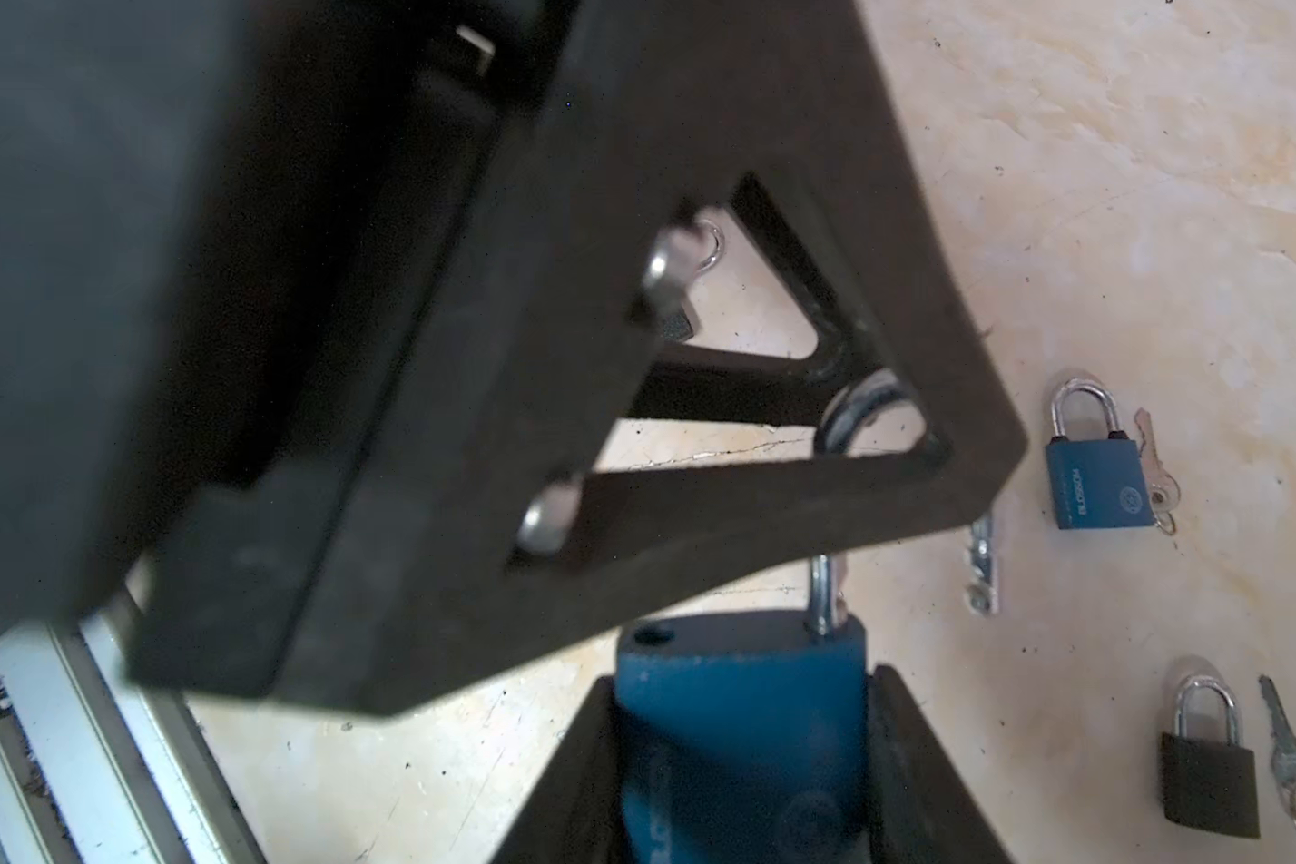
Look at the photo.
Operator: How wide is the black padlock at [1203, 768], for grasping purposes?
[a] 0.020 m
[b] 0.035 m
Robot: [b] 0.035 m
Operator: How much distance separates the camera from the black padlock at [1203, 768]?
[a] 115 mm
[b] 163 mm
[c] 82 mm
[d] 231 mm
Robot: [d] 231 mm
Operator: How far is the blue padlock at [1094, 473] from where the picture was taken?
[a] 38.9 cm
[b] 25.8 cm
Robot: [b] 25.8 cm
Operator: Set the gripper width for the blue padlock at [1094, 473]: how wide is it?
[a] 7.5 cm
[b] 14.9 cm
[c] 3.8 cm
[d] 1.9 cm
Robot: [c] 3.8 cm
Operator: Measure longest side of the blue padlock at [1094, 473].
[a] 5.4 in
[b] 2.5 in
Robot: [b] 2.5 in
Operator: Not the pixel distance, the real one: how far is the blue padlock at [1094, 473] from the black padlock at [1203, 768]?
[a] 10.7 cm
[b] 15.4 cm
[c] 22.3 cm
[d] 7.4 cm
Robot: [a] 10.7 cm
